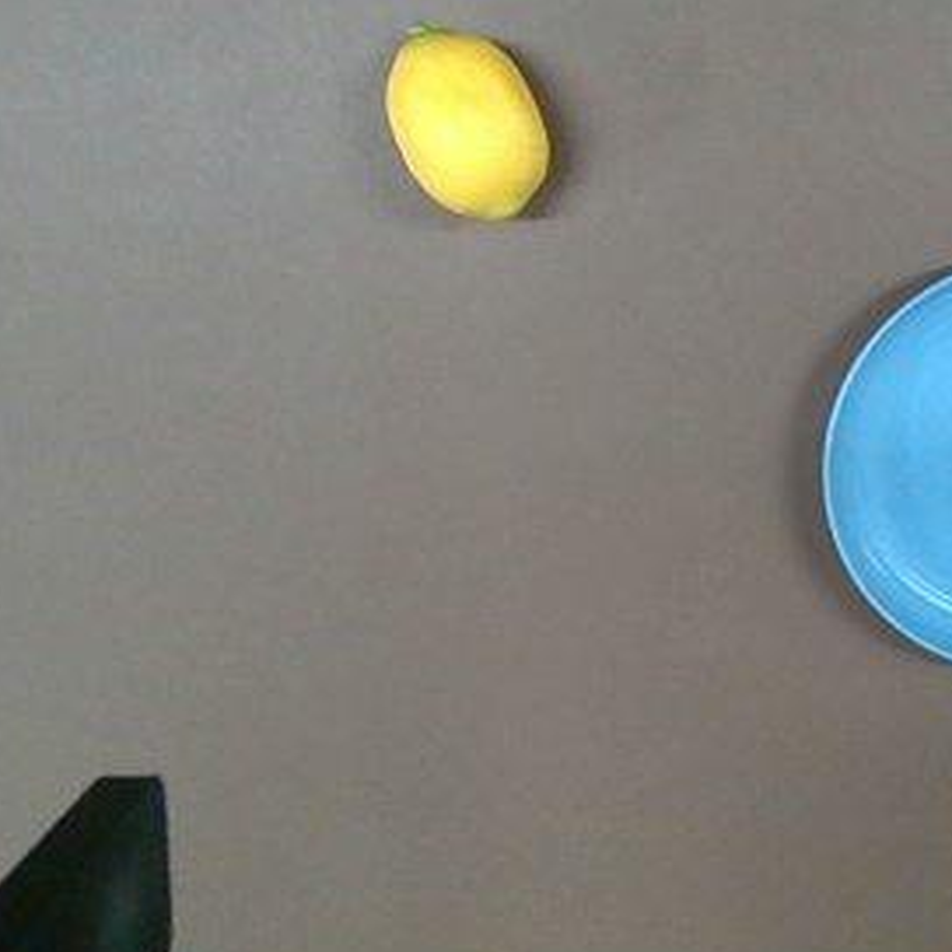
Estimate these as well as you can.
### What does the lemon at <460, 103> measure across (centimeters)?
6.0 centimeters

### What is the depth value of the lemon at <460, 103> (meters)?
0.568 meters

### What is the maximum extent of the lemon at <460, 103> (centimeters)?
9.0 centimeters

